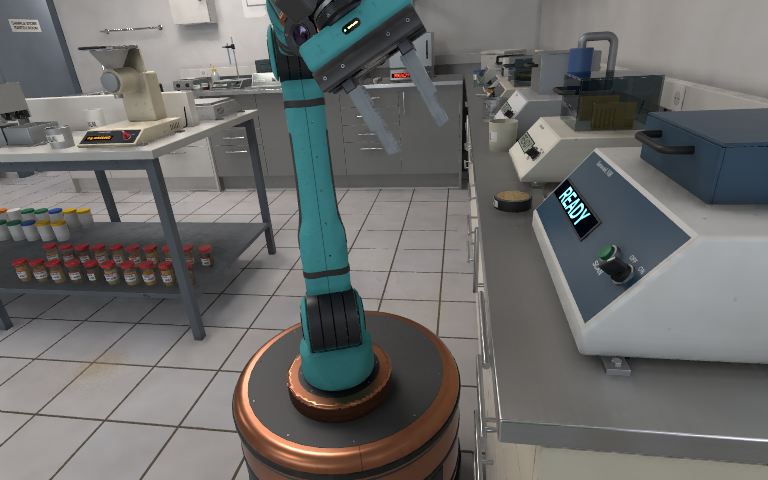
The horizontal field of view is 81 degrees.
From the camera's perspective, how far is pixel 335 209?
3.243ft

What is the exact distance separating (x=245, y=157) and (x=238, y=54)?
40.88 inches

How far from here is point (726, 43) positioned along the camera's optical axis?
1127 millimetres

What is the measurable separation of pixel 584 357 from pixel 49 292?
8.133 ft

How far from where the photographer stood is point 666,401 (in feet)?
1.409

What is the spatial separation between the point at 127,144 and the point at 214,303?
0.960 meters

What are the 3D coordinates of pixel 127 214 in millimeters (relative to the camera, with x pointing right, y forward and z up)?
(-2171, 3793, 216)

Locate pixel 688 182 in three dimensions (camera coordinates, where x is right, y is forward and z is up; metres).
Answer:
(0.349, 0.514, 0.066)

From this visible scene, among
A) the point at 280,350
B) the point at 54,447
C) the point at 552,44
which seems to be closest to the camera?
the point at 280,350

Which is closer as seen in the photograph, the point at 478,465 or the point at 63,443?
the point at 478,465

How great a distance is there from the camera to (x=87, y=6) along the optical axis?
13.993 feet

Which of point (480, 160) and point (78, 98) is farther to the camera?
point (78, 98)

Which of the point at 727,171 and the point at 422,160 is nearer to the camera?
the point at 727,171

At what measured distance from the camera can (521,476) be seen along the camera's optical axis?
550 mm

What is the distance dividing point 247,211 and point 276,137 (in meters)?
0.723

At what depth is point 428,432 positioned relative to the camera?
1.000 meters

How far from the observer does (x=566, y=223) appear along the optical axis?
0.652 meters

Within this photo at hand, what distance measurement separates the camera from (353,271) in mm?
2620

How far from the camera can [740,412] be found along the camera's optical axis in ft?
1.353

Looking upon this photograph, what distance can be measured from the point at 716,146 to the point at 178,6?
4.600m

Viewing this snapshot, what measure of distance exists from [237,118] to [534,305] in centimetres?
211.3

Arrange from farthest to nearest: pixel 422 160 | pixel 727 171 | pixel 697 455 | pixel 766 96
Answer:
pixel 422 160 > pixel 766 96 > pixel 727 171 > pixel 697 455

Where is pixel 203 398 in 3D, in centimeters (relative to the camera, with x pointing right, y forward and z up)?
(-70.1, 173.9, -61.5)
